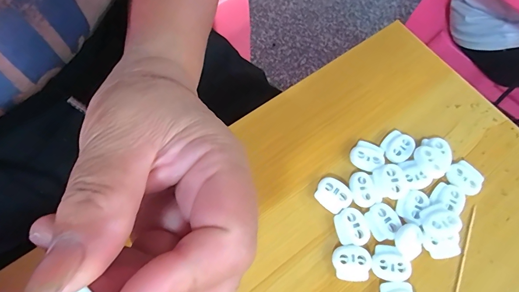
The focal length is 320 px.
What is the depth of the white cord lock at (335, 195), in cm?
19.7
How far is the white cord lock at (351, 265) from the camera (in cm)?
18.1
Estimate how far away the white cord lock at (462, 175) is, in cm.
20.4
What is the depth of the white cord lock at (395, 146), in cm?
20.9
